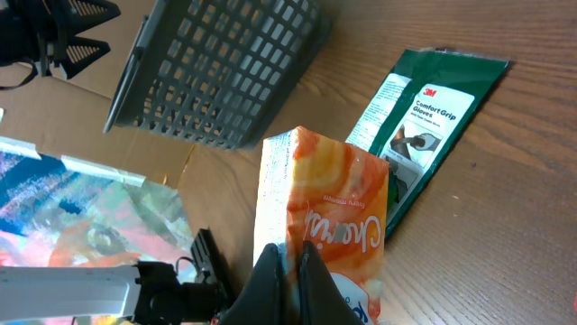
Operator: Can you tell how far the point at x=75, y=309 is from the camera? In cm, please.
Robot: 38.5 centimetres.
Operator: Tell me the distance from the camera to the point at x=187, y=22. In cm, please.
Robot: 43.2 centimetres.
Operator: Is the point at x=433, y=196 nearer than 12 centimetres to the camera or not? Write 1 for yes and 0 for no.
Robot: 0
